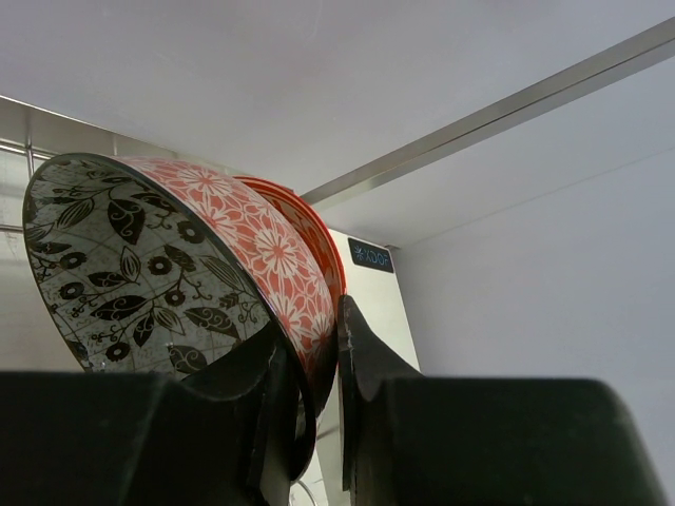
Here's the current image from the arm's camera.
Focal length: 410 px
Operator: Estimate the distance between the camera and the point at (310, 61).
Robot: 0.249 m
Operator: Check if the point at (512, 327) is closer to camera than the bowl located at (244, 238).
Robot: no
Operator: Distance of the bowl located at (244, 238) relative to the shiny rack bar located at (506, 111)?
Robot: 0.172 m
Operator: Where along the depth axis is the shiny rack bar located at (506, 111), counting from the camera?
Robot: 0.211 m
Operator: What's the depth of the point at (618, 169) in this frame?
Robot: 0.491 m
Operator: Tell me the distance from the camera to the point at (245, 143).
Robot: 0.310 m
Operator: I want the one farther from the camera, the point at (392, 36) or the point at (54, 150).
Robot: the point at (392, 36)
